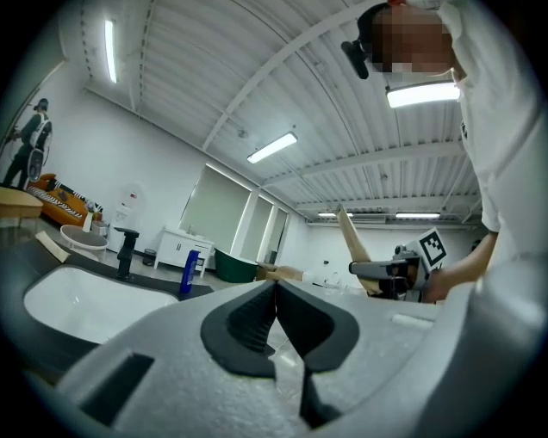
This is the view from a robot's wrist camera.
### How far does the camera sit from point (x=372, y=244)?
The depth is 403.5 cm.

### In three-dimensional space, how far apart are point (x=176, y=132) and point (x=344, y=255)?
Around 646.1 cm.

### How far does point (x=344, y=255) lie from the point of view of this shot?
Roughly 461.1 cm from the viewpoint.

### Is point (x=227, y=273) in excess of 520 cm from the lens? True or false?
false

